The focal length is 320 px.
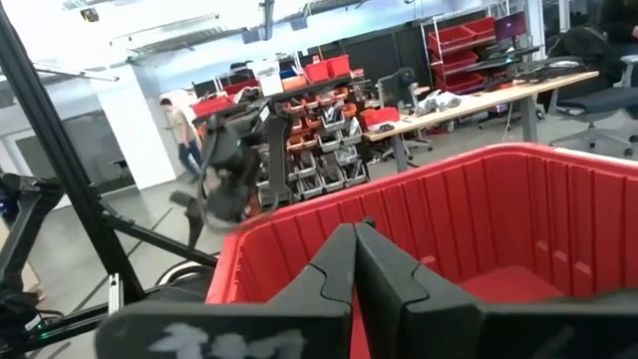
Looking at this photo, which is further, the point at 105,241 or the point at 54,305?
the point at 54,305

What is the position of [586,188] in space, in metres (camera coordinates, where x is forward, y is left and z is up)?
(0.348, -0.292, -0.009)

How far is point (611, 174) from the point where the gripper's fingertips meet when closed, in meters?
0.35

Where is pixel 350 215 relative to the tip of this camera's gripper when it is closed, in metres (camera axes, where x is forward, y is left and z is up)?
(0.347, -0.033, -0.031)

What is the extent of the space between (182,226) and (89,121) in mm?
2879

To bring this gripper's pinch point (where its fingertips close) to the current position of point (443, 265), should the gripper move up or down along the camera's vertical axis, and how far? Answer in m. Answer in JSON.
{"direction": "down", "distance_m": 0.110}

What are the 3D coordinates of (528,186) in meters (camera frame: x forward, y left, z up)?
(0.429, -0.281, -0.008)

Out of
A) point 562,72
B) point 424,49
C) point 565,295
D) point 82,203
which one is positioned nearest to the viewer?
point 565,295

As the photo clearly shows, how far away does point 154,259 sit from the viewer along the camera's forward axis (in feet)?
9.68

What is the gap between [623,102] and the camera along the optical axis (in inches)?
97.55

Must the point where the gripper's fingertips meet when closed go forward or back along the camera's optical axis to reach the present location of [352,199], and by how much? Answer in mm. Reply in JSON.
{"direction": "forward", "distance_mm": 343}

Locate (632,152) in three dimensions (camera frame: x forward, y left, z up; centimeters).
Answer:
(259.6, -255.1, 23.4)

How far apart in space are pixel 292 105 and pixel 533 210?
1891 mm

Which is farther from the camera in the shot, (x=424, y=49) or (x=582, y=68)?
(x=424, y=49)

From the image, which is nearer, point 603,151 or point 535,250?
point 535,250

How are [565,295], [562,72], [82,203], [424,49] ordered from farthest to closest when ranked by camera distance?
[424,49]
[562,72]
[82,203]
[565,295]

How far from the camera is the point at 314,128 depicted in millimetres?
2180

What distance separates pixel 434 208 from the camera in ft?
1.52

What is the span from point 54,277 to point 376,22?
16.864 feet

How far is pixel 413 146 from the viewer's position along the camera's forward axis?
407.1 cm

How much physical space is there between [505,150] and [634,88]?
3.18 metres

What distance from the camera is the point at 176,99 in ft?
16.10

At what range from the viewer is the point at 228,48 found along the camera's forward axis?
4.87m

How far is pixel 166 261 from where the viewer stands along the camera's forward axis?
2818 millimetres

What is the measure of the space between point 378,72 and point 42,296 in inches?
173.04

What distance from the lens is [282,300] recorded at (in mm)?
58

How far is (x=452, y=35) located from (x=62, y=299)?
5121mm
